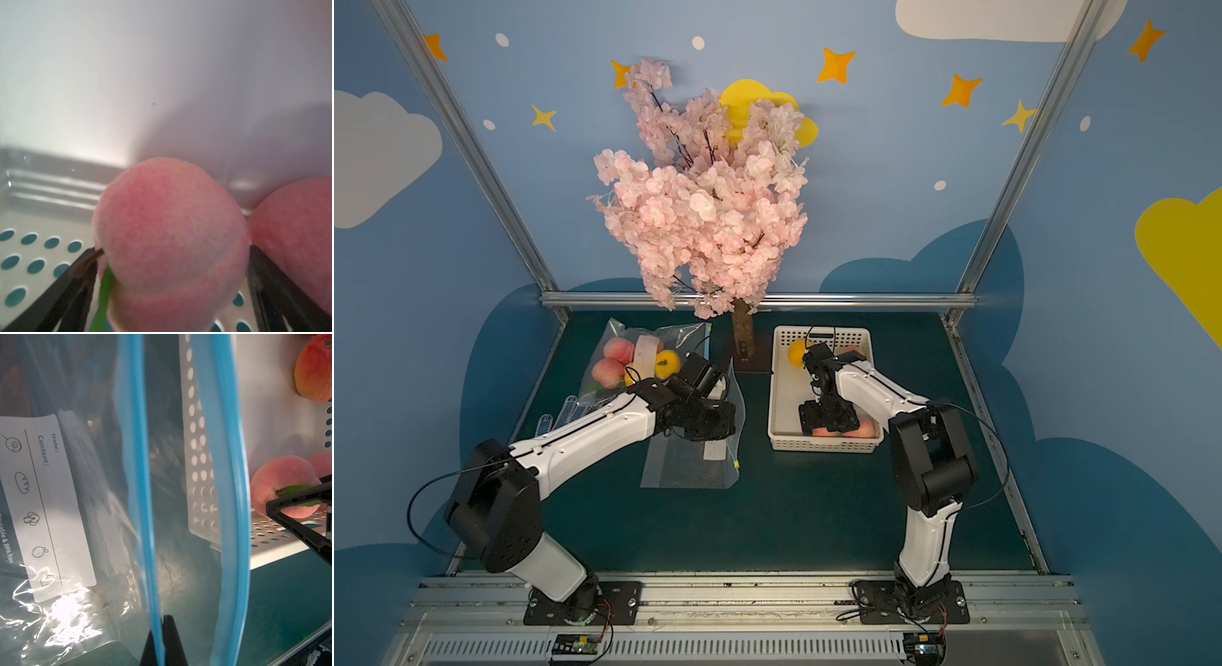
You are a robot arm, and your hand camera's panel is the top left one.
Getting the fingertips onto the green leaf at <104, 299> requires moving 2.8 centimetres left, 0.0 centimetres down and 1.6 centimetres back.
